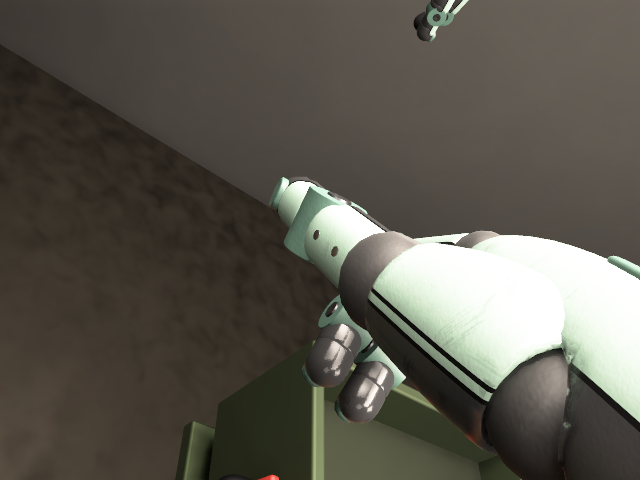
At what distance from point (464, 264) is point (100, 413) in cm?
114.7

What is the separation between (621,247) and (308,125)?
3.652 ft

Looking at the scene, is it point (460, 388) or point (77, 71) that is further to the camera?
point (77, 71)

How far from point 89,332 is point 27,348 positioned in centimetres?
12.5

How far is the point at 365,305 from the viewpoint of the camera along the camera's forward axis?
4.01 inches

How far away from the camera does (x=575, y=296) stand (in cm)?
8.0

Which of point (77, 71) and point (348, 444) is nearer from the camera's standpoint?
point (348, 444)

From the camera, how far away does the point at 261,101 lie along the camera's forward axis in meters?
1.548

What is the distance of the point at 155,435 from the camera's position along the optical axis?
3.798 ft

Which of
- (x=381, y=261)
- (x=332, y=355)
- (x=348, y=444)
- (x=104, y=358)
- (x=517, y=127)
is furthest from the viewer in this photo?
(x=517, y=127)

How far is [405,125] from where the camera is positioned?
1601 mm

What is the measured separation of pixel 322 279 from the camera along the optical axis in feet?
5.901

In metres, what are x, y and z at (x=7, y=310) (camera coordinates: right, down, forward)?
(-0.569, 0.128, 1.093)

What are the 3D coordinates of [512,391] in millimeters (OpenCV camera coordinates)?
(24, 19, 75)

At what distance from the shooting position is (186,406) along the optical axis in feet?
4.067

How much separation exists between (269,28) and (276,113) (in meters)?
0.235

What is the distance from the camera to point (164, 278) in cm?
138.5

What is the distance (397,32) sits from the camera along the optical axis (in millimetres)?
1412

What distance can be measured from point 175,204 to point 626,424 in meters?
1.540

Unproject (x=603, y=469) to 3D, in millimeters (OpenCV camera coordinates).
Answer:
(29, 23, 61)

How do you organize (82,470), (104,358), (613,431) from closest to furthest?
(613,431), (82,470), (104,358)

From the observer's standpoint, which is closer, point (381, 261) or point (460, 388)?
point (460, 388)

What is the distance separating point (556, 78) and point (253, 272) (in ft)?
3.011
